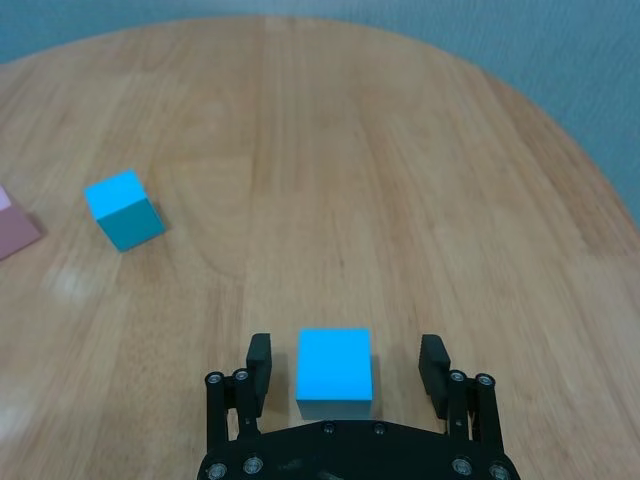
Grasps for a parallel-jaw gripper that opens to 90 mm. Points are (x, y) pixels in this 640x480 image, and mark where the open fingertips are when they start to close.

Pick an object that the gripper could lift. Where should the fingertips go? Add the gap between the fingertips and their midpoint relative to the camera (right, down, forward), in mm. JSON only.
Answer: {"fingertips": [[88, 239], [171, 200]], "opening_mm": 52, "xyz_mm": [-115, -14, 239]}

